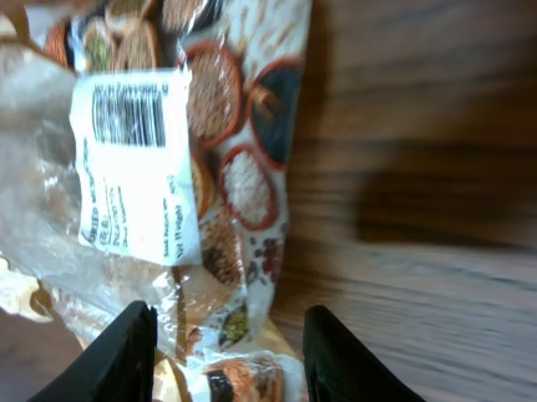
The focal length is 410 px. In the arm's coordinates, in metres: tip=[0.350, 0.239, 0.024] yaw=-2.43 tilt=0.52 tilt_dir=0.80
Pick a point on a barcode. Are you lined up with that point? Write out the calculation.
Barcode: at (127, 107)
Going straight down, the gripper lands at: (294, 249)
Offset right in the picture ~ -0.039 m
Offset up in the picture ~ 0.044 m
Picture right, in the arm's axes = (cos(yaw), sin(yaw)) = (cos(-2.43), sin(-2.43)) = (-0.757, -0.653)
Picture up, in the arm's axes = (-sin(yaw), cos(yaw)) = (0.653, -0.757)
Move = offset right * picture right + offset up * picture up = -0.039 * (-0.757, -0.653) + 0.044 * (0.653, -0.757) = (0.058, -0.008) m
New position = tip + move = (0.350, 0.239) + (0.058, -0.008) = (0.408, 0.231) m
Length of the move = sqrt(0.058**2 + (-0.008)**2) = 0.059 m
Lined up (within 0.02 m)? 0.059 >= 0.02, so no
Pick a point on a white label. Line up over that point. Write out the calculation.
White label: at (138, 217)
Going straight down, the gripper lands at: (294, 249)
Offset right in the picture ~ -0.035 m
Offset up in the picture ~ 0.014 m
Picture right, in the arm's axes = (cos(yaw), sin(yaw)) = (cos(-2.43), sin(-2.43)) = (-0.757, -0.653)
Picture up, in the arm's axes = (-sin(yaw), cos(yaw)) = (0.653, -0.757)
Move = offset right * picture right + offset up * picture up = -0.035 * (-0.757, -0.653) + 0.014 * (0.653, -0.757) = (0.036, 0.012) m
New position = tip + move = (0.350, 0.239) + (0.036, 0.012) = (0.386, 0.251) m
Length of the move = sqrt(0.036**2 + 0.012**2) = 0.038 m
Lined up before the move (within 0.02 m)? 0.038 >= 0.02, so no
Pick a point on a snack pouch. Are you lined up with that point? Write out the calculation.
Snack pouch: at (97, 113)
Going straight down, the gripper lands at: (294, 249)
Offset right in the picture ~ -0.050 m
Offset up in the picture ~ 0.040 m
Picture right, in the arm's axes = (cos(yaw), sin(yaw)) = (cos(-2.43), sin(-2.43)) = (-0.757, -0.653)
Picture up, in the arm's axes = (-sin(yaw), cos(yaw)) = (0.653, -0.757)
Move = offset right * picture right + offset up * picture up = -0.050 * (-0.757, -0.653) + 0.040 * (0.653, -0.757) = (0.064, 0.002) m
New position = tip + move = (0.350, 0.239) + (0.064, 0.002) = (0.414, 0.241) m
Length of the move = sqrt(0.064**2 + 0.002**2) = 0.064 m
Lined up (within 0.02 m)? 0.064 >= 0.02, so no
